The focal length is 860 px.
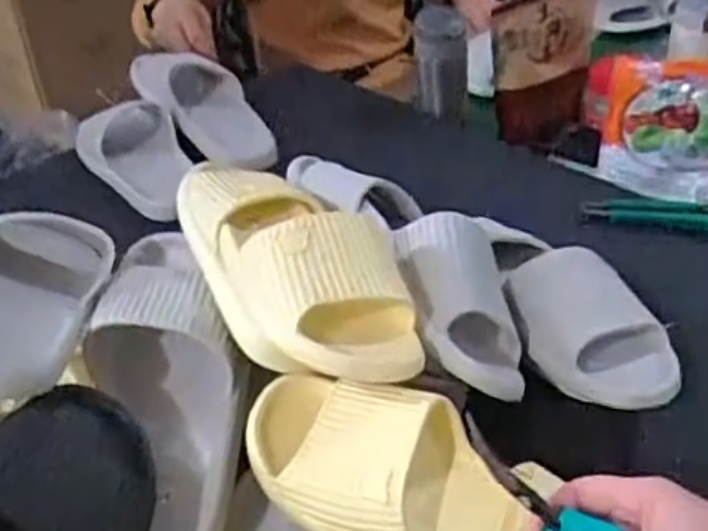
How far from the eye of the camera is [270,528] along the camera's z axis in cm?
58.2

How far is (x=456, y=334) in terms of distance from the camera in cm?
62.6

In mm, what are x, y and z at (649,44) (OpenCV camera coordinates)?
(525, -393, 1532)

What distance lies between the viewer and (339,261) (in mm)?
593

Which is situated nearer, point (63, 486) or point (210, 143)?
point (63, 486)

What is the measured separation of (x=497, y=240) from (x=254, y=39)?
1.015m

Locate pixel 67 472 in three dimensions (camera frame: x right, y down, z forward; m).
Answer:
(-0.168, 0.121, 0.509)

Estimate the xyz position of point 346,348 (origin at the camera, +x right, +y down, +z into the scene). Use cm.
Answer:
(-0.5, 5.3, 55.7)

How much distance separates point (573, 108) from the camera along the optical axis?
1.221m

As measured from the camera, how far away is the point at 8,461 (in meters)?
0.486

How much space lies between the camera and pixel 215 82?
1.128 metres

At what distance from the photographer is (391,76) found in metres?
1.646

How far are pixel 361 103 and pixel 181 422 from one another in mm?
732

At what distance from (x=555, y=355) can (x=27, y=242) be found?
0.451 meters

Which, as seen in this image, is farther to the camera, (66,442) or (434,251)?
(434,251)

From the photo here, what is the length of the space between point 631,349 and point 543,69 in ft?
1.895

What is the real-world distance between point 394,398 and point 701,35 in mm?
802

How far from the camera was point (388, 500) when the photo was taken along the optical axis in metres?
0.526

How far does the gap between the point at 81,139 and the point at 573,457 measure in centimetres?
69.7

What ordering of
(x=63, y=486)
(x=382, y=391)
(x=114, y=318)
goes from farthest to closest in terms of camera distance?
(x=114, y=318)
(x=382, y=391)
(x=63, y=486)

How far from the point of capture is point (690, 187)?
996 millimetres

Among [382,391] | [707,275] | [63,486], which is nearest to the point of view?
[63,486]
